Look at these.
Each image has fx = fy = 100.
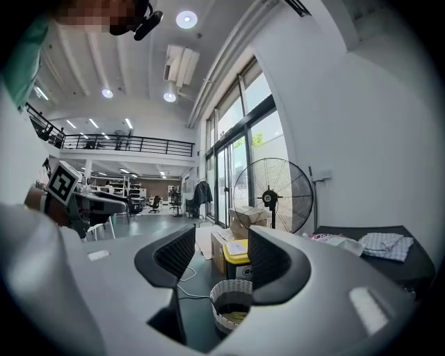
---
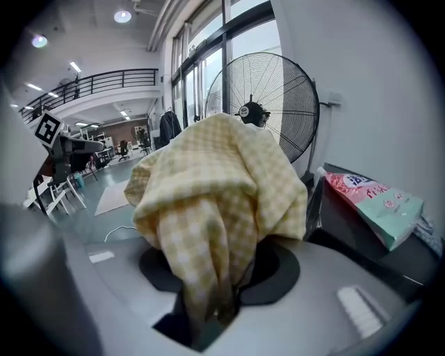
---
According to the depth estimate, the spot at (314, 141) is 1.9 feet from the camera.
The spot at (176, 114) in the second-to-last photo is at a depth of 15.6 feet.
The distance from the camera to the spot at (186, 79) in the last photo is 6.7 feet.
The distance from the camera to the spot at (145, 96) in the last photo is 9.7 feet.
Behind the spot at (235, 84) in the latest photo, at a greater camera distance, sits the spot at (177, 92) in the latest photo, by 4.9 feet.
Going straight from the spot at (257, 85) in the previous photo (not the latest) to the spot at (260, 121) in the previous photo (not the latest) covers 3.0 feet.
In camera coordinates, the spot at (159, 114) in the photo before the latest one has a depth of 14.3 feet.
